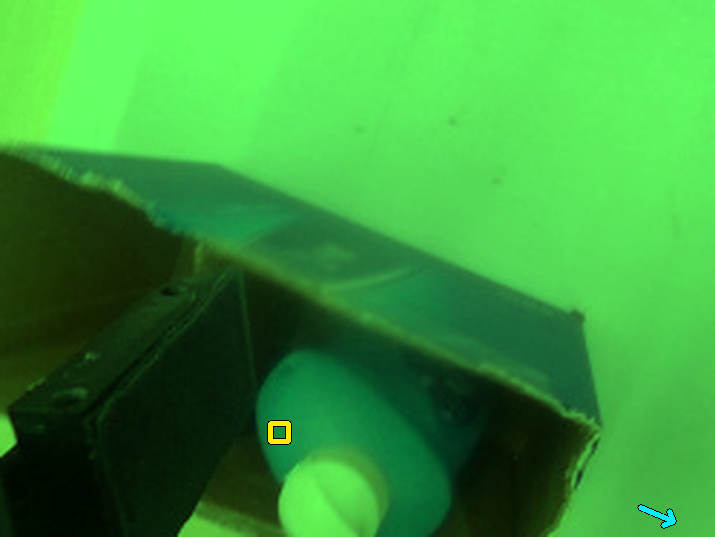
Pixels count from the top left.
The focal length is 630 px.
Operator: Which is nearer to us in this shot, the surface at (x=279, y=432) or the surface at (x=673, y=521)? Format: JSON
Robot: {"estimate": "surface at (x=279, y=432)"}
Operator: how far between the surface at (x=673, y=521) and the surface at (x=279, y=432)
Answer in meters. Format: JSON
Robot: {"estimate_m": 0.261}
